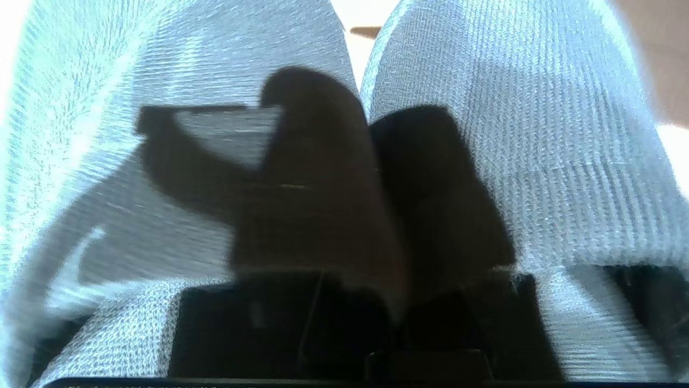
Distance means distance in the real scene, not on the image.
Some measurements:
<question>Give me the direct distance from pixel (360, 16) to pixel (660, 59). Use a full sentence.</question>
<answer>The straight-line distance between pixel (360, 16) and pixel (660, 59) is 34.6 cm.</answer>
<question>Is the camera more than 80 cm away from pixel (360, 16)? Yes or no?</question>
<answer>No</answer>
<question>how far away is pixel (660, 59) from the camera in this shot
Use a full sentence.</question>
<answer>Measured from the camera, pixel (660, 59) is 39.3 cm away.</answer>
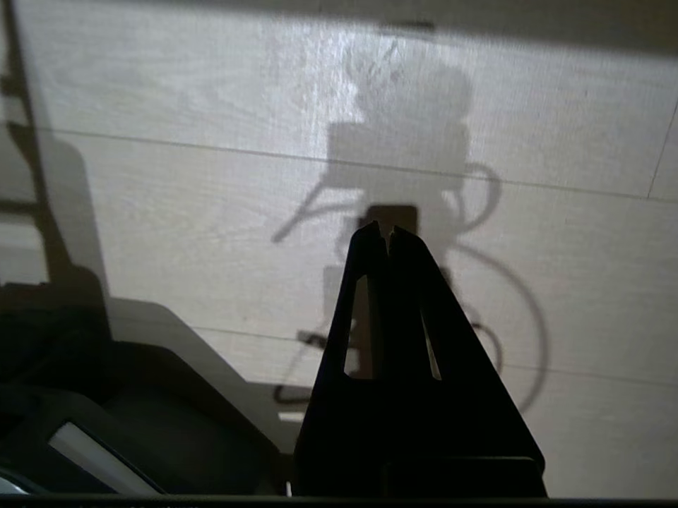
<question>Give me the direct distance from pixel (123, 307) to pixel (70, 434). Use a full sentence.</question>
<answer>The straight-line distance between pixel (123, 307) and pixel (70, 434) is 21.1 cm.</answer>
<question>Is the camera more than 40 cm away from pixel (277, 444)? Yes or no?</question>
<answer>Yes</answer>
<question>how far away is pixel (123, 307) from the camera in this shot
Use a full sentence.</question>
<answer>Measured from the camera, pixel (123, 307) is 50.3 cm away.</answer>
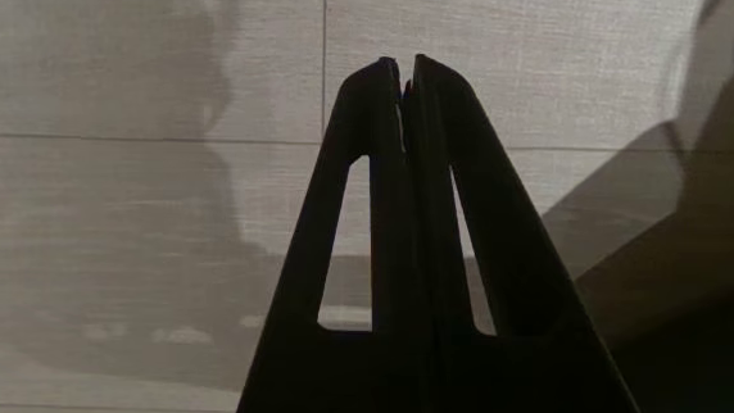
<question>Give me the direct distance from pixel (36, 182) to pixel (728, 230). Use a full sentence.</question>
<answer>The straight-line distance between pixel (36, 182) and pixel (728, 230) is 40.4 cm.</answer>
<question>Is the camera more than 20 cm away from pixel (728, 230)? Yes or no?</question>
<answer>Yes</answer>
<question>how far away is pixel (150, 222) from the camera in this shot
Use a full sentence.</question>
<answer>Measured from the camera, pixel (150, 222) is 49.4 cm away.</answer>
